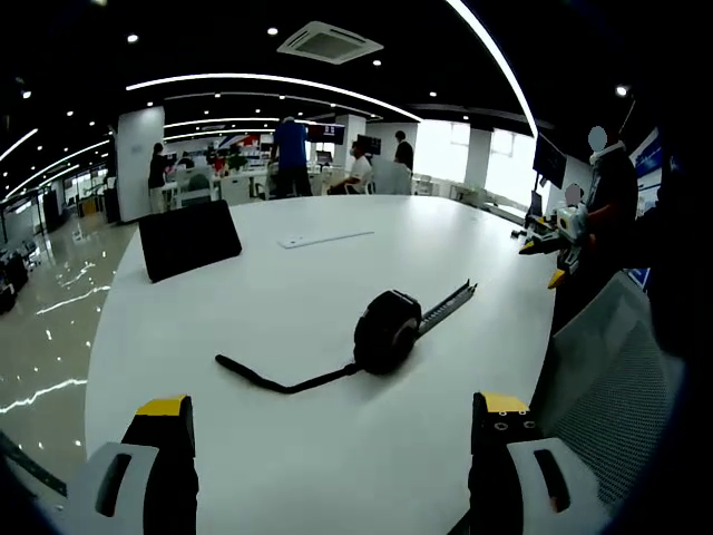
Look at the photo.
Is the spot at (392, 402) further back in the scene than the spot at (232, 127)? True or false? false
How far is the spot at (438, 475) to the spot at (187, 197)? My estimate is 3.10 m.
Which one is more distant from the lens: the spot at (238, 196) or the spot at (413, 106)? The farther one is the spot at (413, 106).
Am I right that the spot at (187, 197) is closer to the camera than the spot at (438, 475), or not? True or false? false
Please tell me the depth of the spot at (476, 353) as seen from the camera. About 0.30 m from the camera.
